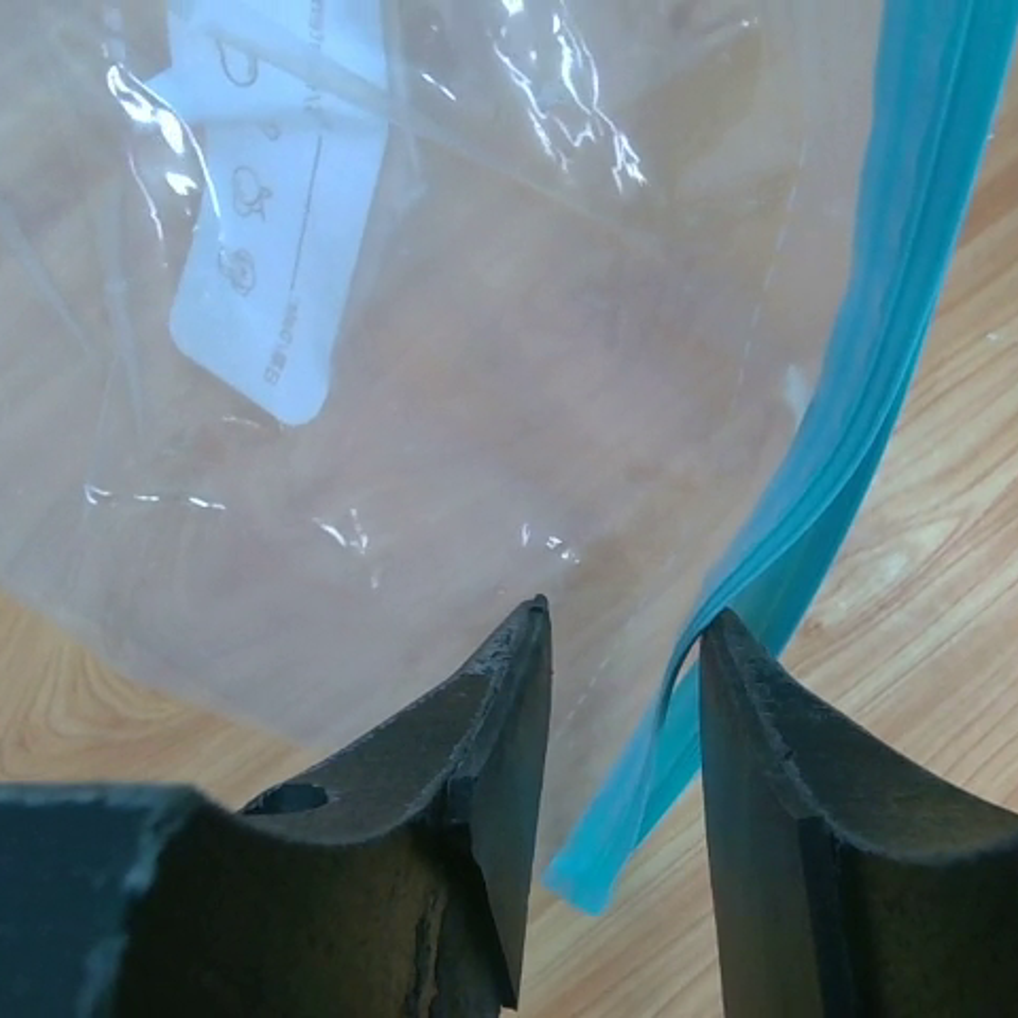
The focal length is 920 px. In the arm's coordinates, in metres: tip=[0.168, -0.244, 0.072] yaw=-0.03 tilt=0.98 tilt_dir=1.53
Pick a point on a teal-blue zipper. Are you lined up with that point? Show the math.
Teal-blue zipper: pixel (932, 94)
Going straight down, the gripper lands at: (618, 617)
Error right in the picture ≈ 0.071 m
Error up in the picture ≈ 0.123 m
Picture right, in the arm's axes = (cos(yaw), sin(yaw)) = (cos(-0.03), sin(-0.03)) = (1.000, -0.030)
Picture up, in the arm's axes = (-sin(yaw), cos(yaw)) = (0.030, 1.000)
Move = error right × picture right + error up × picture up = 0.071 × (1.000, -0.030) + 0.123 × (0.030, 1.000) = (0.075, 0.121) m
Goal = tip + move = (0.168, -0.244) + (0.075, 0.121) = (0.243, -0.123) m
Length of the move = √(0.075² + 0.121²) = 0.142 m
Lined up (within 0.02 m)? 0.142 ≥ 0.02, so no
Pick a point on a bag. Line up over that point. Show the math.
Bag: pixel (327, 319)
Going straight down, the gripper lands at: (618, 617)
Error right in the picture ≈ -0.068 m
Error up in the picture ≈ 0.067 m
Picture right, in the arm's axes = (cos(yaw), sin(yaw)) = (cos(-0.03), sin(-0.03)) = (1.000, -0.030)
Picture up, in the arm's axes = (-sin(yaw), cos(yaw)) = (0.030, 1.000)
Move = error right × picture right + error up × picture up = -0.068 × (1.000, -0.030) + 0.067 × (0.030, 1.000) = (-0.066, 0.069) m
Goal = tip + move = (0.168, -0.244) + (-0.066, 0.069) = (0.102, -0.175) m
Length of the move = √((-0.066)² + 0.069²) = 0.095 m
Lined up before the move (within 0.02 m)? 0.095 ≥ 0.02, so no
